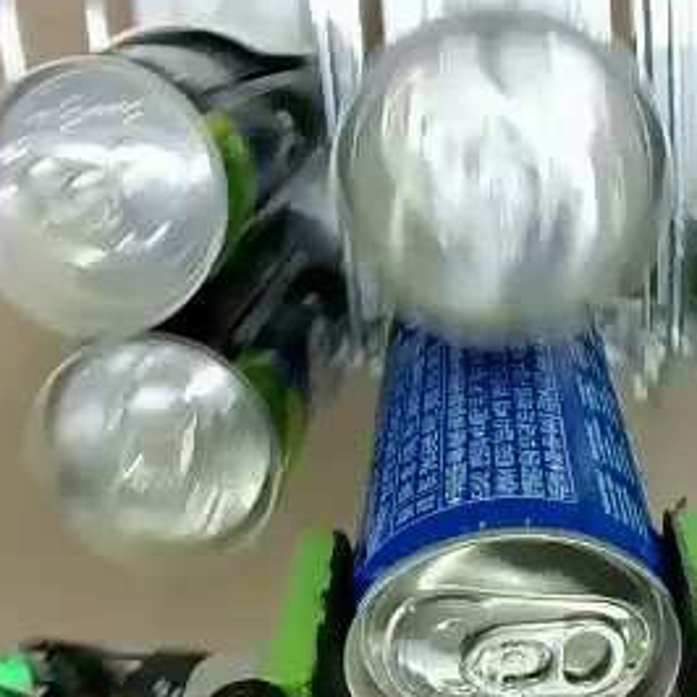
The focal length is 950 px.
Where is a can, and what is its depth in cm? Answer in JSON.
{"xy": [517, 638], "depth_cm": 12.4}
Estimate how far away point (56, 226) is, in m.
0.17
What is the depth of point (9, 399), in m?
0.32
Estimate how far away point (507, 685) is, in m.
0.12
